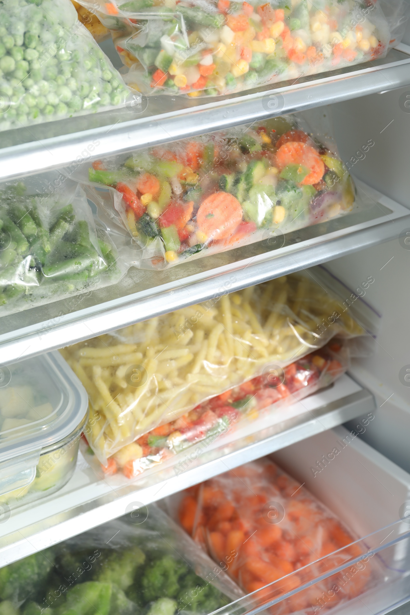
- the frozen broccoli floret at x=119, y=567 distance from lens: 719 millimetres.
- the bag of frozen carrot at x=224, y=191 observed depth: 603 millimetres.
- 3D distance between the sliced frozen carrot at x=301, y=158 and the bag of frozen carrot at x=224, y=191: 72 millimetres.
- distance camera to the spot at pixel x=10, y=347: 531 millimetres.
